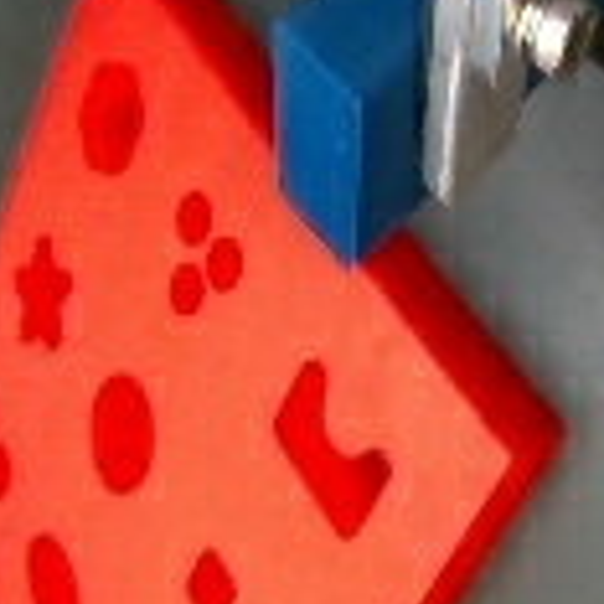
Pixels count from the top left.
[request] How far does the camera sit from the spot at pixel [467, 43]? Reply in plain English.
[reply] From the lens, the spot at pixel [467, 43] is about 0.117 metres away.
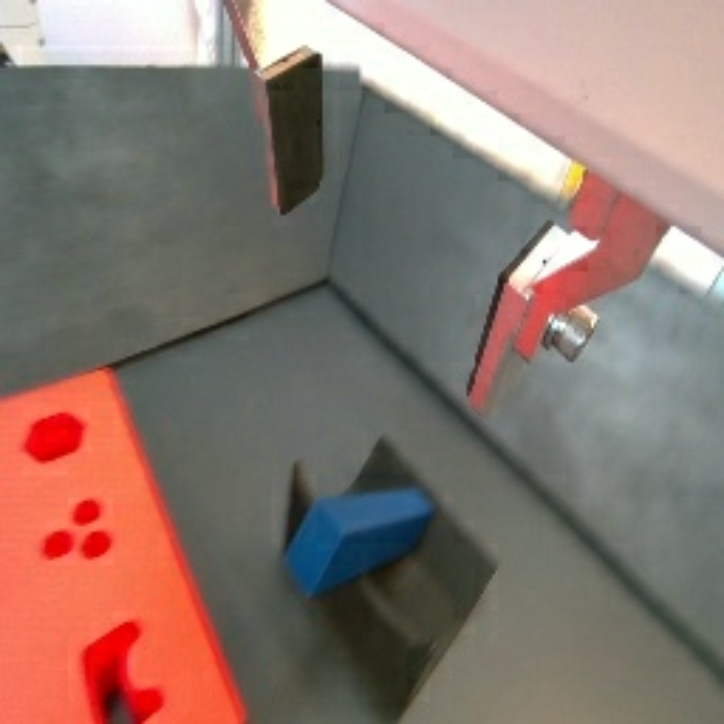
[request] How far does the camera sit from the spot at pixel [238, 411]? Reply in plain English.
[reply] From the lens, the spot at pixel [238, 411] is about 0.415 metres away.
